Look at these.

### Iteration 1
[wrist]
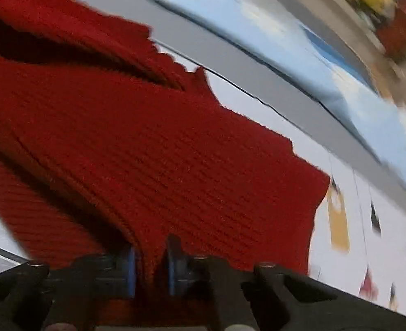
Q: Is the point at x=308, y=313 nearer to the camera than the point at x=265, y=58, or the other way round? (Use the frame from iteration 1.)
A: point at x=308, y=313

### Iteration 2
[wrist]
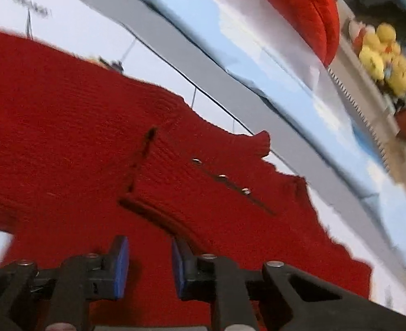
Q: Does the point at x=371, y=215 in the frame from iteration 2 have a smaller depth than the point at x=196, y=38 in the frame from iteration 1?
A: nope

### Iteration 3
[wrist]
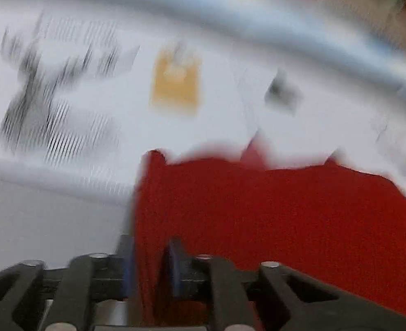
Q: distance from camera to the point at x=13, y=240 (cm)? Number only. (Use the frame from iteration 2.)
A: 15.2
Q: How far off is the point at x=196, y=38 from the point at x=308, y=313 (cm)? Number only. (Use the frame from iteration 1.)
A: 47.3
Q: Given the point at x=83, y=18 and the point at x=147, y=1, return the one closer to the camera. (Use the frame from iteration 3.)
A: point at x=83, y=18
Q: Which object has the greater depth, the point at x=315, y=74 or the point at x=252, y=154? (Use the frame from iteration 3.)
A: point at x=315, y=74
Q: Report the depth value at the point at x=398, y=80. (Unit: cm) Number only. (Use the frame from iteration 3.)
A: 70.2
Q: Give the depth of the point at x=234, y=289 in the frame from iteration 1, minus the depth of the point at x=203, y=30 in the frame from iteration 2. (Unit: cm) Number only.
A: -36.8
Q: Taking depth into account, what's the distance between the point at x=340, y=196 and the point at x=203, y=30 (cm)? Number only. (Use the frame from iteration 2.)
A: 41.7
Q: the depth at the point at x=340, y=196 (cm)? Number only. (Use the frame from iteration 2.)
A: 58.8
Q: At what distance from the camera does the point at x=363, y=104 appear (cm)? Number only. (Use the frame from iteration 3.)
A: 54.8
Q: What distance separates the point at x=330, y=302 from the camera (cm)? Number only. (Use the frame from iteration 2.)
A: 7.1
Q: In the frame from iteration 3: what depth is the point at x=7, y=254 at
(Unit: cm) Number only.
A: 18.1
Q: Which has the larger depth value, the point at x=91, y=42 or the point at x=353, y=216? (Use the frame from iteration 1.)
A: point at x=353, y=216
